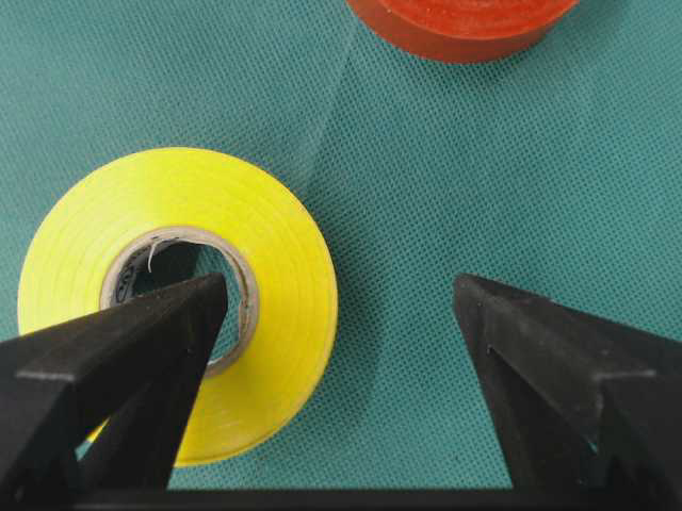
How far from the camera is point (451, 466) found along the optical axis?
0.182 m

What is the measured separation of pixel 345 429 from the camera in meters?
0.181

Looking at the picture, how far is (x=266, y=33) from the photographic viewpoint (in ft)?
0.607

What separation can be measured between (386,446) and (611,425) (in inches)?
4.17

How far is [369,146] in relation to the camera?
18.5 centimetres

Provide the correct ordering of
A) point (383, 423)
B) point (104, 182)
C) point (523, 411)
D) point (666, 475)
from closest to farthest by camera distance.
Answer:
point (666, 475) < point (523, 411) < point (104, 182) < point (383, 423)

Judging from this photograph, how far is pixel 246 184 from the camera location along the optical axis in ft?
0.529

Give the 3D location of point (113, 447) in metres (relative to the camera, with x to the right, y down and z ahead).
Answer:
(-0.039, 0.032, 0.120)

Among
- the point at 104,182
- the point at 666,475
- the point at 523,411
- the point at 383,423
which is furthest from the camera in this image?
the point at 383,423

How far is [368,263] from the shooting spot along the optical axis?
0.602ft

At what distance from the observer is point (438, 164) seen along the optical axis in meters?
0.186

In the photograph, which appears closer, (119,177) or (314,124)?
(119,177)

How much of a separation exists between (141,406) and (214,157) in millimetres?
62

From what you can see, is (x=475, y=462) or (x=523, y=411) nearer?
(x=523, y=411)

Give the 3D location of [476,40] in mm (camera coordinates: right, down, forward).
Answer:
(35, -56, 171)

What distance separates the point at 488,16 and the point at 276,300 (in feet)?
0.285

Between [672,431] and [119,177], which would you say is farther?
[119,177]

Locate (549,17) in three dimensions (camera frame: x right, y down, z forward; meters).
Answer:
(0.053, -0.061, 0.171)

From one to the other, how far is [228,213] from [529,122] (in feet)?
0.283

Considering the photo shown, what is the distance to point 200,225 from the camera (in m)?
0.160

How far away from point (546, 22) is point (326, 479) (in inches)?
5.05

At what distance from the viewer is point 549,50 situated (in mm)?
189
